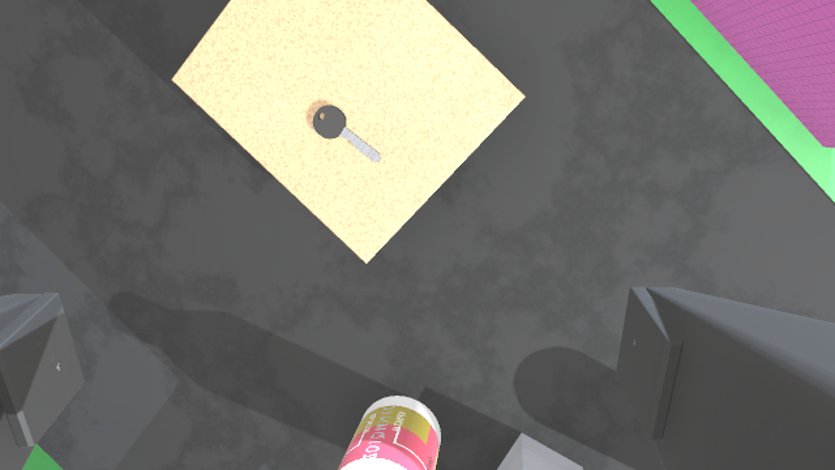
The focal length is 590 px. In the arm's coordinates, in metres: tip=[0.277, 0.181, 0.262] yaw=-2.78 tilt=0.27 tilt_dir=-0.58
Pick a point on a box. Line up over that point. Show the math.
Box: pixel (360, 73)
Where the gripper would land: (470, 163)
Error right in the picture ≈ -0.057 m
Error up in the picture ≈ 0.055 m
Picture right, in the arm's axes = (cos(yaw), sin(yaw)) = (cos(-2.78), sin(-2.78)) = (-0.935, -0.354)
Picture up, in the arm's axes = (-sin(yaw), cos(yaw)) = (0.354, -0.935)
Move = error right * picture right + error up * picture up = -0.057 * (-0.935, -0.354) + 0.055 * (0.354, -0.935) = (0.073, -0.031) m
Target = tip + move = (0.277, 0.181) + (0.073, -0.031) = (0.350, 0.150) m
Length of the move = sqrt(0.073^2 + (-0.031)^2) = 0.079 m
Already lined up (within 0.02 m)? 0.079 >= 0.02, so no
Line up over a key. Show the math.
Key: pixel (338, 128)
Where the gripper would land: (470, 163)
Error right in the picture ≈ -0.070 m
Error up in the picture ≈ 0.025 m
Picture right, in the arm's axes = (cos(yaw), sin(yaw)) = (cos(-2.78), sin(-2.78)) = (-0.935, -0.354)
Picture up, in the arm's axes = (-sin(yaw), cos(yaw)) = (0.354, -0.935)
Move = error right * picture right + error up * picture up = -0.070 * (-0.935, -0.354) + 0.025 * (0.354, -0.935) = (0.074, 0.001) m
Target = tip + move = (0.277, 0.181) + (0.074, 0.001) = (0.351, 0.182) m
Length of the move = sqrt(0.074^2 + 0.001^2) = 0.074 m
Already lined up (within 0.02 m)? 0.074 >= 0.02, so no
